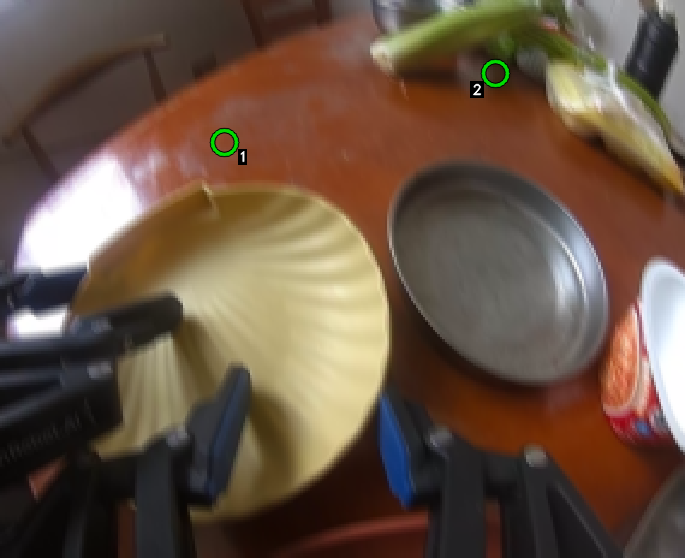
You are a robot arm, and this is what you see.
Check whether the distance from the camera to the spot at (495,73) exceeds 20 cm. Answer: Yes
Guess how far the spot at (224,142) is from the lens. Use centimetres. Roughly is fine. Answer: 23 cm
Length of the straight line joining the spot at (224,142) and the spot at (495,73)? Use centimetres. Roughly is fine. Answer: 37 cm
